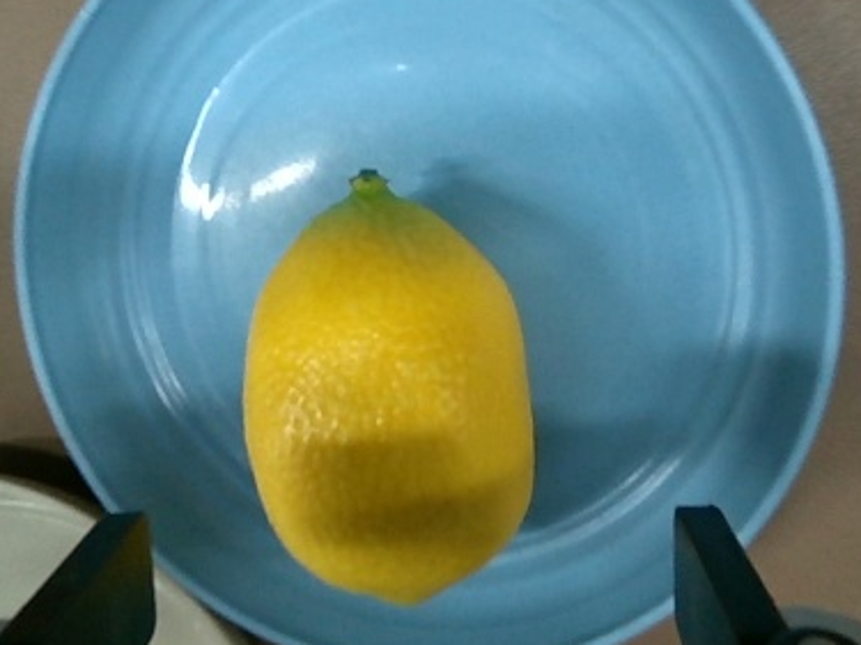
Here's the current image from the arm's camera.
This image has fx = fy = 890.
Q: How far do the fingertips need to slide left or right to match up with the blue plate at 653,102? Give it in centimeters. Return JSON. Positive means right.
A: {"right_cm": 5.3}
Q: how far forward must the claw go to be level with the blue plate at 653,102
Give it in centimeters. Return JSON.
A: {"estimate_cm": 5.0}
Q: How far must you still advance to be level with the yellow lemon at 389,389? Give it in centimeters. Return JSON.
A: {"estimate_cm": 0.5}
